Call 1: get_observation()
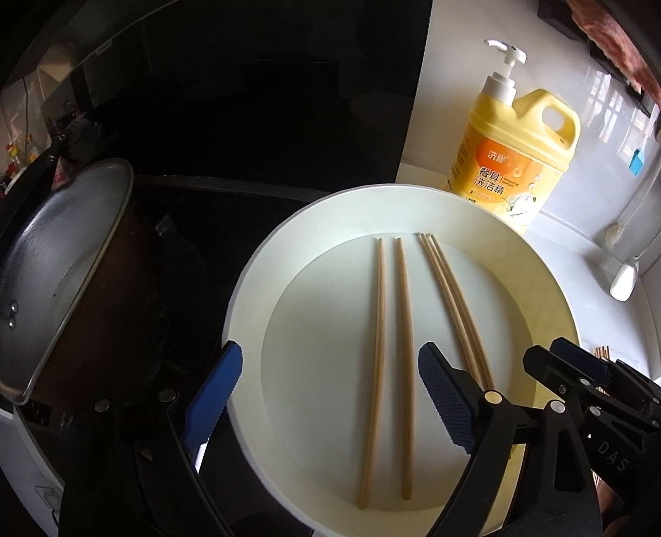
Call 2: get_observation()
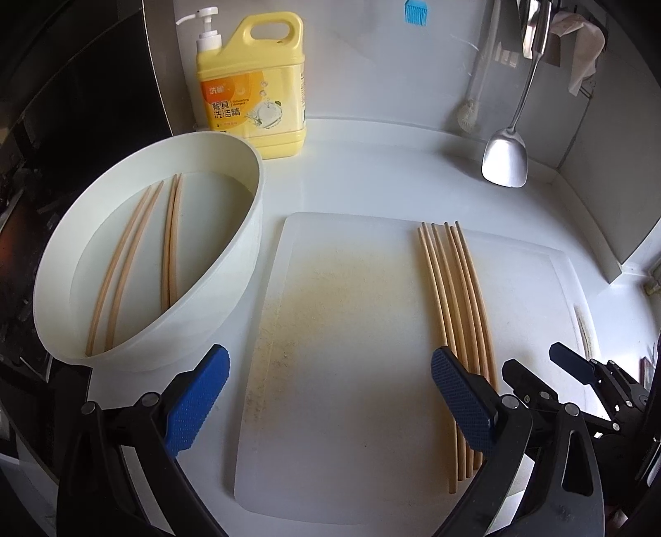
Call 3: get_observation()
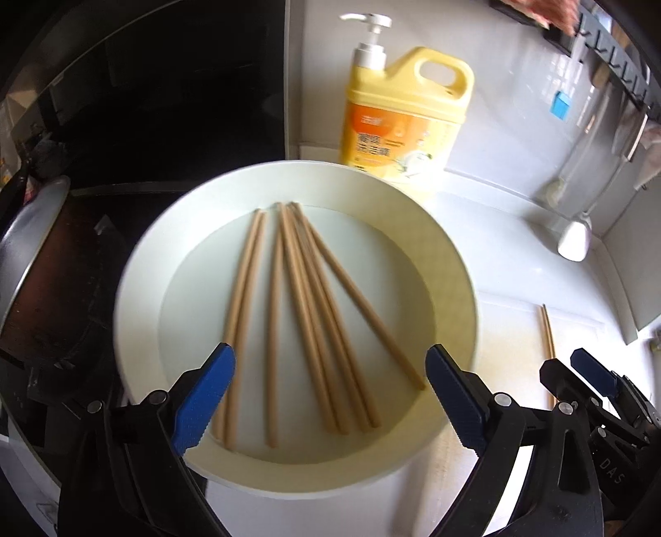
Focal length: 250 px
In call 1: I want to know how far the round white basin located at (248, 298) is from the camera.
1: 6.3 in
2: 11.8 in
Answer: 1
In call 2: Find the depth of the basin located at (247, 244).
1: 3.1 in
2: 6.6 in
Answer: 2
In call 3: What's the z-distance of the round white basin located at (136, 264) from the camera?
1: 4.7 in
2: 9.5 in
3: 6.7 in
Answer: 3
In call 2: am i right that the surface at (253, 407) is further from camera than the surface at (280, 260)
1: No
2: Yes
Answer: 1
